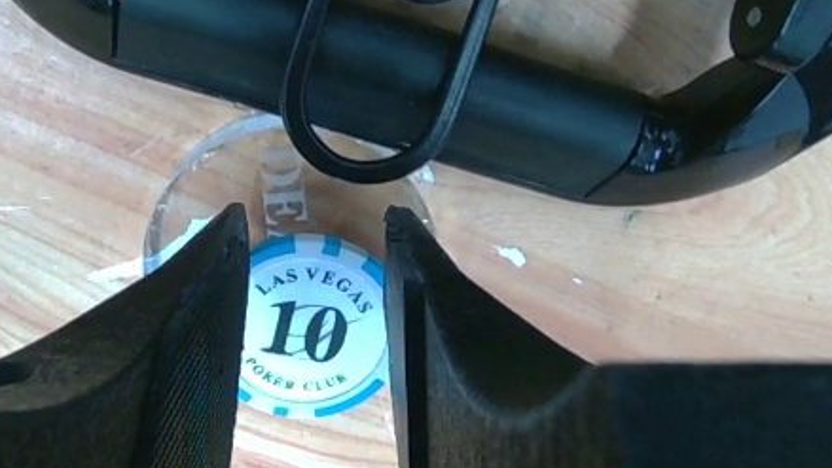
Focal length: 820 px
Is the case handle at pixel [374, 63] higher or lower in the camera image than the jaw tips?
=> Higher.
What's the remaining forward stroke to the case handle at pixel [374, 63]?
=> Around 1.1 centimetres.
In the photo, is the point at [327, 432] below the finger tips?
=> Yes.
